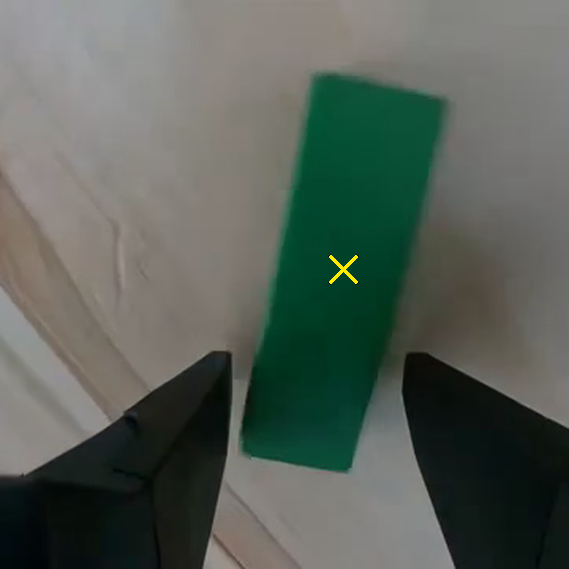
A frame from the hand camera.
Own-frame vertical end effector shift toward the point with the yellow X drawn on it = Up.
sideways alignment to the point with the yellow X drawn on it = Right 0.2 cm.
